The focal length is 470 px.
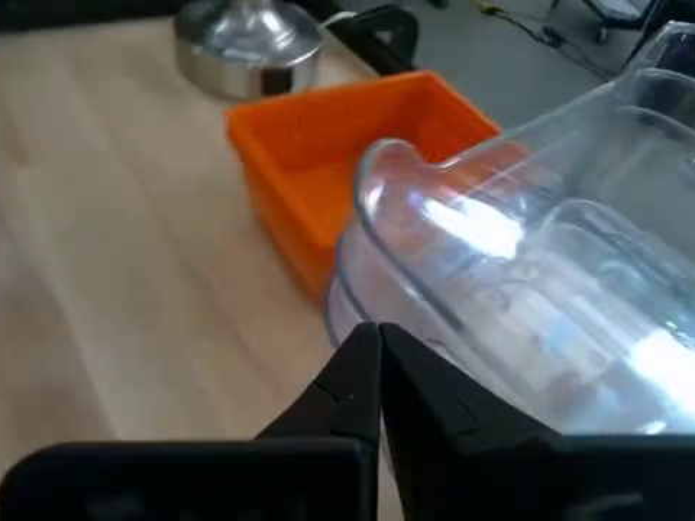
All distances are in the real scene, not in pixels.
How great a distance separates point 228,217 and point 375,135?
4.92 inches

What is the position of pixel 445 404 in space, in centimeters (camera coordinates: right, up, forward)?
(1.4, -2.1, 6.7)

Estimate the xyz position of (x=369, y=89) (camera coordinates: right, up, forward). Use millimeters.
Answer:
(14, 112, 307)

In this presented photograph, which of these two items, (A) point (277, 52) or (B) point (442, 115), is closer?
(B) point (442, 115)

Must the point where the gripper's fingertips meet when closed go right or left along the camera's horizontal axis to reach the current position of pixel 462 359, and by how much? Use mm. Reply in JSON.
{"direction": "right", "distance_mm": 48}

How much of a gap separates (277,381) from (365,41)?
14.28 inches

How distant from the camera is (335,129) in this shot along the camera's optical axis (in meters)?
0.315

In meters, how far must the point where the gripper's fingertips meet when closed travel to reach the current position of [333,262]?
0.118

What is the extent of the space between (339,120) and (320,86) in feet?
0.398

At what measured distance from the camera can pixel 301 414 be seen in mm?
64

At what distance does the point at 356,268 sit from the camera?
20.8cm

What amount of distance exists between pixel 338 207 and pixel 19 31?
318 millimetres

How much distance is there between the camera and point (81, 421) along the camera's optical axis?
8.06 inches

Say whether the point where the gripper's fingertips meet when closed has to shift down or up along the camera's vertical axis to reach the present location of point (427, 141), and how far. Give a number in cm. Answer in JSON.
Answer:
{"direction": "up", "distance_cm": 10.8}

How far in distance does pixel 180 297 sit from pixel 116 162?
4.73 inches

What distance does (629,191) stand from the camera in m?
0.314

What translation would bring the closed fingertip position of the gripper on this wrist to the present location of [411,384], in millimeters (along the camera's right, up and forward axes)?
(3, -1, -33)

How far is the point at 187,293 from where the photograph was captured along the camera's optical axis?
258mm

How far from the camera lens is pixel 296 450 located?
34 millimetres

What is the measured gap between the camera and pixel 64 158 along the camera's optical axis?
0.303 metres

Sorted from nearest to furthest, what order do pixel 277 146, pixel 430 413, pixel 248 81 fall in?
1. pixel 430 413
2. pixel 277 146
3. pixel 248 81

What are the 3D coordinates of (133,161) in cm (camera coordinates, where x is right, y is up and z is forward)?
(-14.5, 6.7, 31.4)

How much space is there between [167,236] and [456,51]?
244.6 cm

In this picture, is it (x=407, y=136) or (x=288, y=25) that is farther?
(x=288, y=25)

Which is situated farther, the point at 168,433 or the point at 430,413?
the point at 168,433

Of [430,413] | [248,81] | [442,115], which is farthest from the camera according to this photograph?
[248,81]

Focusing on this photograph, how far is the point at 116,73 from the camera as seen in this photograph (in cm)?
37.3
